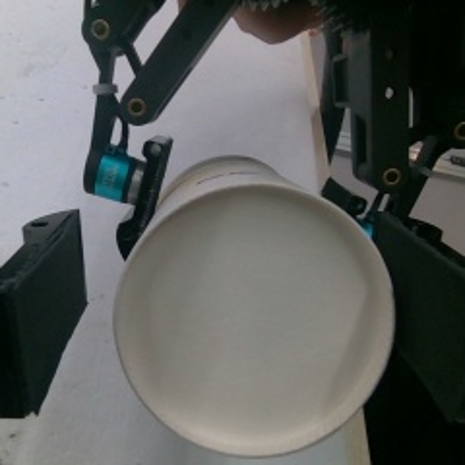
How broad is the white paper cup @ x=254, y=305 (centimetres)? 5.3
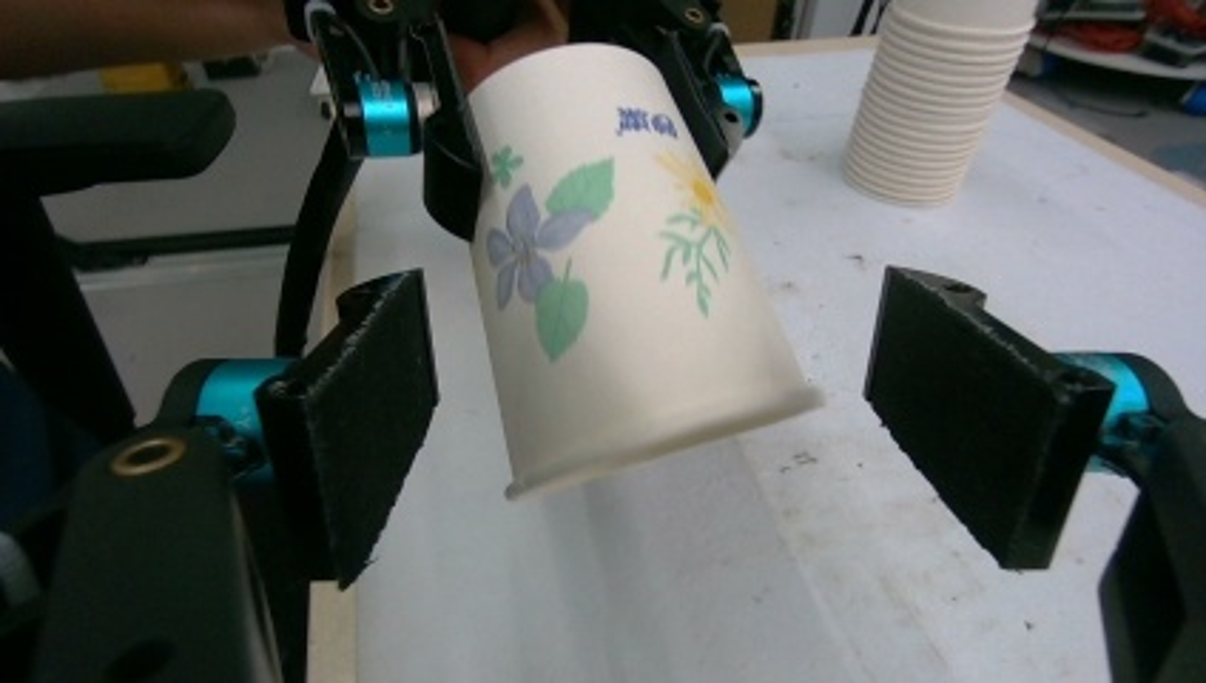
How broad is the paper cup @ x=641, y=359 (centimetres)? 5.0
